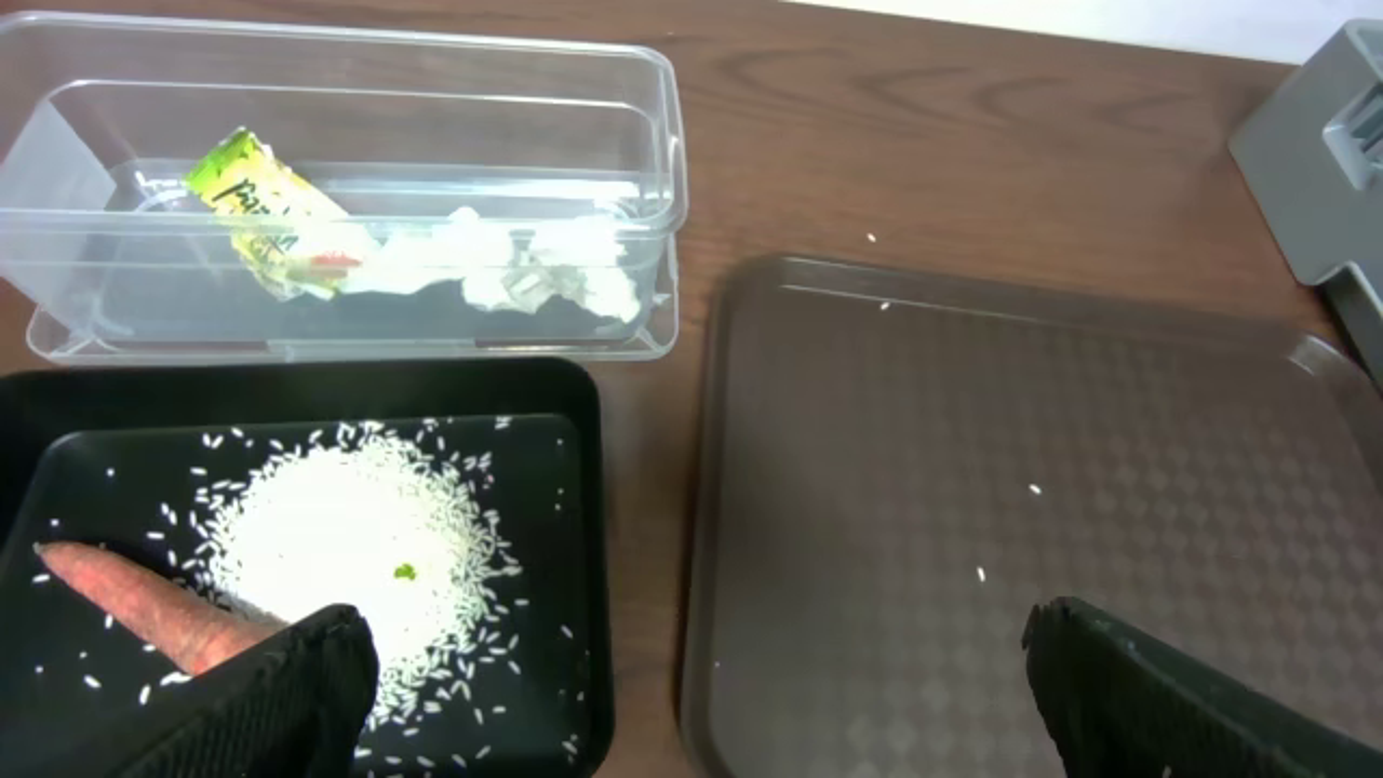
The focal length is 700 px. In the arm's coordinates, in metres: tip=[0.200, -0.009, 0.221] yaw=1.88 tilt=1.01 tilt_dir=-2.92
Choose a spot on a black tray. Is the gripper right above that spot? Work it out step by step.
Black tray: pixel (98, 420)
Where the gripper would land: (619, 759)
Gap right in the picture ~ -0.257 m
Gap up in the picture ~ 0.140 m
Picture right, in the arm's axes = (cos(yaw), sin(yaw)) = (cos(1.88), sin(1.88)) = (-0.304, 0.953)
Picture up, in the arm's axes = (-sin(yaw), cos(yaw)) = (-0.953, -0.304)
Move = gap right * picture right + gap up * picture up = -0.257 * (-0.304, 0.953) + 0.140 * (-0.953, -0.304) = (-0.055, -0.287) m
Goal = tip + move = (0.200, -0.009) + (-0.055, -0.287) = (0.145, -0.296) m
Distance to move = sqrt((-0.055)**2 + (-0.287)**2) = 0.292 m
Lined up (within 0.02 m)? 0.292 >= 0.02, so no
